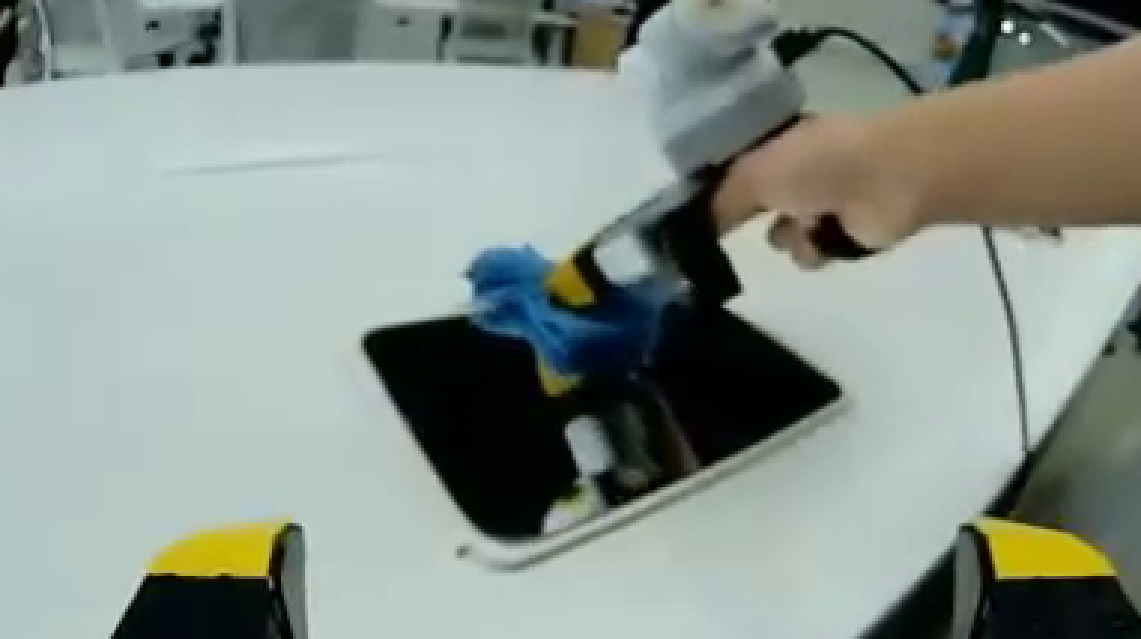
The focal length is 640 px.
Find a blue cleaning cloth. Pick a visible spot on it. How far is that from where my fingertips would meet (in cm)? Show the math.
Where the fingertips would meet: at (604, 495), depth: about 12.4 cm
Blue cleaning cloth: at (610, 338), depth: about 33.9 cm
Forward = object depth - fingertip depth = 33.9 - 12.4 = 21.5 cm
Right of the fingertips: about -0.1 cm
Down from the fingertips: about -0.3 cm
Distance = sqrt(forward^2 + right^2 + down^2) = sqrt(21.5^2 + (-0.1)^2 + (-0.3)^2) = 21.5 cm
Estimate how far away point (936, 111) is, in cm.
21.5
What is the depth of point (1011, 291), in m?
0.57
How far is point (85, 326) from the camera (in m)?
0.26
